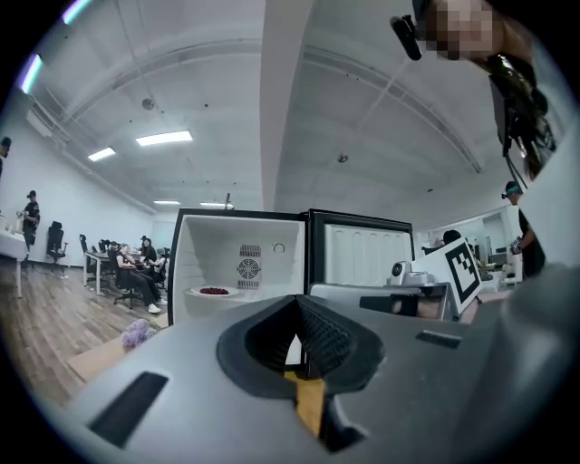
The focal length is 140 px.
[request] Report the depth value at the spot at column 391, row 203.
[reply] 13.9 ft
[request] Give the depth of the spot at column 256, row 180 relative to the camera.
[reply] 13.2 ft
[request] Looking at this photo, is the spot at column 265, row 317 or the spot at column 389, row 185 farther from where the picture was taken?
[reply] The spot at column 389, row 185
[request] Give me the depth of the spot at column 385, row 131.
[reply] 6.5 ft
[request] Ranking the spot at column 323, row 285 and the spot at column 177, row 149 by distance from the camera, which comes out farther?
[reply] The spot at column 177, row 149
